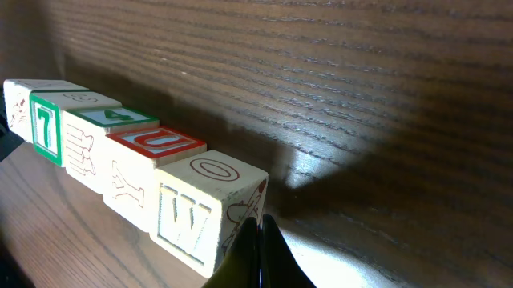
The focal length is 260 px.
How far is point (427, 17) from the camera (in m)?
0.07
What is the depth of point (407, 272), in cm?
8.1
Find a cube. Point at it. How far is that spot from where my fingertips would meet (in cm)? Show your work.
Where the fingertips would meet: at (253, 238), depth: about 9.5 cm
Cube: at (211, 188), depth: about 8.1 cm
Forward = object depth - fingertip depth = 8.1 - 9.5 = -1.4 cm
Right of the fingertips: about -1.3 cm
Down from the fingertips: about -2.1 cm
Straight-line distance = sqrt(forward^2 + right^2 + down^2) = sqrt((-1.4)^2 + (-1.3)^2 + (-2.1)^2) = 2.8 cm
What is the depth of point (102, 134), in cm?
10.0
